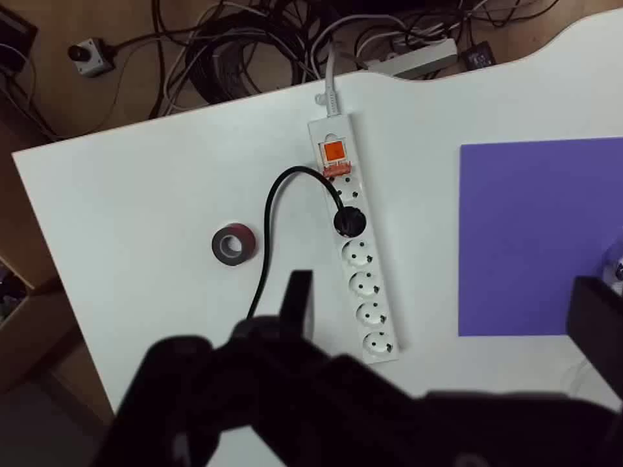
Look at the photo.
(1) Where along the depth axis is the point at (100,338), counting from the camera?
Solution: 71.7 centimeters
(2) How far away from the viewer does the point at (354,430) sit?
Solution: 8.2 centimeters
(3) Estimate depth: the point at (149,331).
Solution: 70.2 centimeters
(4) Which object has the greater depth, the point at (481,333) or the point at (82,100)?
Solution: the point at (82,100)
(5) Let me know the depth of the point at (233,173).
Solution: 62.4 centimeters
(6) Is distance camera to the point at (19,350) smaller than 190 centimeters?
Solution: yes
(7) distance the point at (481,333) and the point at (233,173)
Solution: 39.4 centimeters
